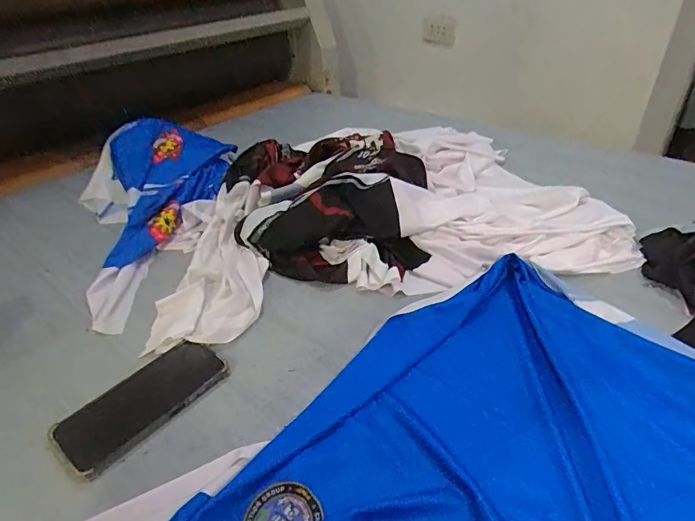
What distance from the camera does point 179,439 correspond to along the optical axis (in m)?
0.458

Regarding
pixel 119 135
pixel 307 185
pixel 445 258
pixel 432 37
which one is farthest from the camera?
pixel 432 37

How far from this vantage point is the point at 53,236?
2.842ft

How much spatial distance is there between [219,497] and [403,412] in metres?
0.193

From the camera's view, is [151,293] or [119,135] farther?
[119,135]

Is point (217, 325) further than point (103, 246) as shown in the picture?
No

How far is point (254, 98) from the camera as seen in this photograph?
1.445 metres

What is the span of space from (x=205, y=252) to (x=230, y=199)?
10.1 centimetres

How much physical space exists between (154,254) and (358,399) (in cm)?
44.8

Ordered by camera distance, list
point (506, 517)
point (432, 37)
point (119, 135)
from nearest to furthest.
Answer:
point (506, 517) → point (119, 135) → point (432, 37)

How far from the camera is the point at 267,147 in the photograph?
822 millimetres

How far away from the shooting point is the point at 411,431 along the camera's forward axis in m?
0.453

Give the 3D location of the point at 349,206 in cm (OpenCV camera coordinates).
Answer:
(0.4, -8.5, 69.9)

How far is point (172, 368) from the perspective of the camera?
530mm

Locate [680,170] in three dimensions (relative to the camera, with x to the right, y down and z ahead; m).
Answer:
(0.730, -0.197, 0.969)

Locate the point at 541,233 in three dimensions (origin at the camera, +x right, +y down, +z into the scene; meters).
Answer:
(0.295, -0.042, 0.677)

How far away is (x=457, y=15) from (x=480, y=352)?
4.106 ft

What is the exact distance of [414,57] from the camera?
151.6cm

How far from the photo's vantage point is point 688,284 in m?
0.579

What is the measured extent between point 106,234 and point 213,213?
240 mm

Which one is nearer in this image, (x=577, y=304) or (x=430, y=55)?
(x=577, y=304)

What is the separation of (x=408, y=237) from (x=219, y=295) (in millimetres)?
295

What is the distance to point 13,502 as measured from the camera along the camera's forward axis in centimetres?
41.6
